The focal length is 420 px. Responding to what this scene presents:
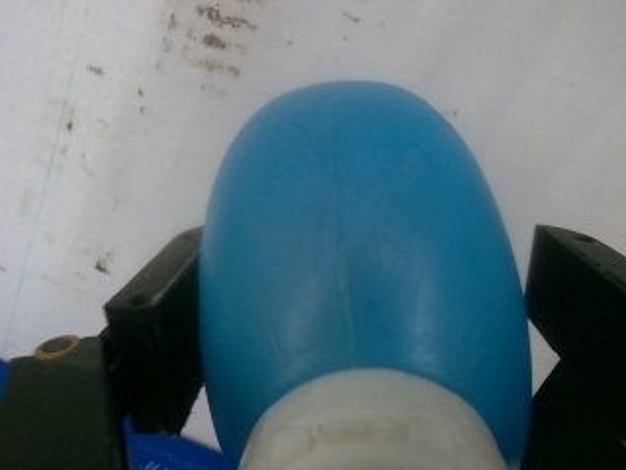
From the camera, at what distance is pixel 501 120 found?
20.1 centimetres

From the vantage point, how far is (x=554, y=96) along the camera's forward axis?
19.6cm

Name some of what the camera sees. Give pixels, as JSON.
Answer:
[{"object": "bottle", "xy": [355, 255]}, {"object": "white collar", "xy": [368, 435]}]

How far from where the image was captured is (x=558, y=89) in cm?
19.5

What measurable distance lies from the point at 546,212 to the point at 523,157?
0.032 meters

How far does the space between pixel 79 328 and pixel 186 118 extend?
5.48 inches

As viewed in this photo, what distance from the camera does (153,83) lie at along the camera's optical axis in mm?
212

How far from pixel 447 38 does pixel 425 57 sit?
0.042 feet

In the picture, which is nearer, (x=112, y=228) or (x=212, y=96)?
(x=212, y=96)

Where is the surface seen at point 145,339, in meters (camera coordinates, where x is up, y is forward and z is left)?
(-0.017, 0.072, 0.028)

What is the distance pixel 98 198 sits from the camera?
23.1cm

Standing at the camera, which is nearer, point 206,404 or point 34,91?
point 34,91

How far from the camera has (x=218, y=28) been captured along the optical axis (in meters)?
0.202

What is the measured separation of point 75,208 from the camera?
233 millimetres

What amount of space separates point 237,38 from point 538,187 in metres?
0.165

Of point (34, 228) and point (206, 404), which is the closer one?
point (34, 228)

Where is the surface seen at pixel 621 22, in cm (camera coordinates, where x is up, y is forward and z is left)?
(9.8, 18.5, -14.2)

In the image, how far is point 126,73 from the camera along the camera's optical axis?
0.695 feet
